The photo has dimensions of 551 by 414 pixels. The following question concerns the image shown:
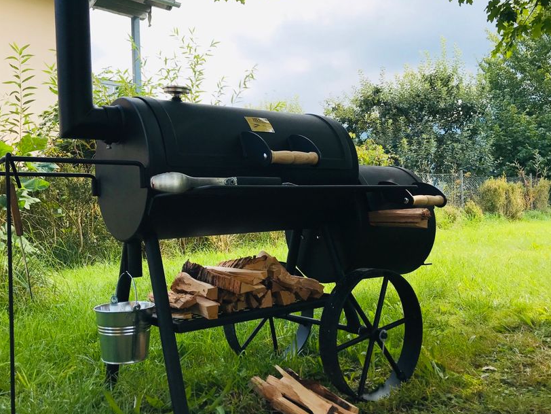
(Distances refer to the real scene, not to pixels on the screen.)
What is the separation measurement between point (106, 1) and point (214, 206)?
7666 millimetres

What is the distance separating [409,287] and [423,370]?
51 cm

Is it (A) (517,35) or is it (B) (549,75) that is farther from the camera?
(B) (549,75)

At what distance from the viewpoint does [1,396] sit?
2.48 m

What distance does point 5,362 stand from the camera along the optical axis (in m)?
2.70

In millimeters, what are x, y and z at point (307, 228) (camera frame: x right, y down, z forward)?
(177, 119, 2892)

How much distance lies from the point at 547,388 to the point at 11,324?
2.57 metres

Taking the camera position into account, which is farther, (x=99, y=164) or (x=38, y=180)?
(x=38, y=180)

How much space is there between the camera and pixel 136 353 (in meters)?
2.22

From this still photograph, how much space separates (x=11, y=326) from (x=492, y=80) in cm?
2028

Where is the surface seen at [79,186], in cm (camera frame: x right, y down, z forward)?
(-205, -21, 546)

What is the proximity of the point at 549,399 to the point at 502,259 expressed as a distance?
3.83 metres

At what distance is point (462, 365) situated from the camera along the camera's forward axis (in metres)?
3.01

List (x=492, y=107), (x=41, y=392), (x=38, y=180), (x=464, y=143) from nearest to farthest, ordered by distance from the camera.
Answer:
(x=41, y=392), (x=38, y=180), (x=464, y=143), (x=492, y=107)

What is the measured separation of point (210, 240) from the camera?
638 cm

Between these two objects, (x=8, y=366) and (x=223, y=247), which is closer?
(x=8, y=366)

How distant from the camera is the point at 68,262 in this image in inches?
210

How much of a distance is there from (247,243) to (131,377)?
4029 millimetres

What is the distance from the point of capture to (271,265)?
264 cm

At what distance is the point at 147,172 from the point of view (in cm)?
203

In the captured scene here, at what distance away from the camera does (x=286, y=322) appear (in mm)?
3722

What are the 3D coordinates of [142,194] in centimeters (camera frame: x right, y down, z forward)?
(-53, -5, 209)

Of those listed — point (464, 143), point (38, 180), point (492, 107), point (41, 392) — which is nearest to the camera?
point (41, 392)
